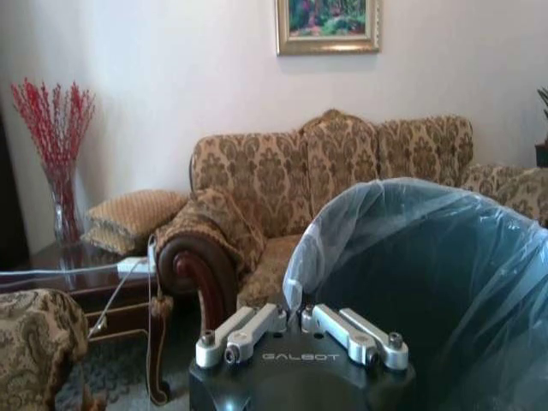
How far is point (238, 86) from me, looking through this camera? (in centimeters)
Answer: Somewhere near 205.3 cm.
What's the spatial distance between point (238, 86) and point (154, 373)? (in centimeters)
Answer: Straight line: 149.7 cm.
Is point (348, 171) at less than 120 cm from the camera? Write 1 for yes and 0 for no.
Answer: 0
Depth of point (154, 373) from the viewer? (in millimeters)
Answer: The camera is 1305 mm from point (154, 373).
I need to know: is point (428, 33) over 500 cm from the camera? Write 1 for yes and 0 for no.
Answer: 0
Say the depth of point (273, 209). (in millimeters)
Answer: 1835 mm.
